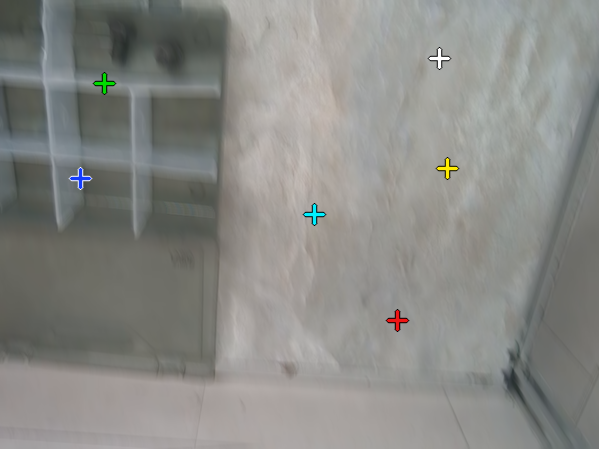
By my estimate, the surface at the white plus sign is 38 cm from the camera.
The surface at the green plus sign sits 33 cm from the camera.
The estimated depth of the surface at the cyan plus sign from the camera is 44 cm.
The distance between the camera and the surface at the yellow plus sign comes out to 43 cm.
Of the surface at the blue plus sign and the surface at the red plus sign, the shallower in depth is the surface at the blue plus sign.
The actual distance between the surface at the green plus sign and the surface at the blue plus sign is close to 11 cm.
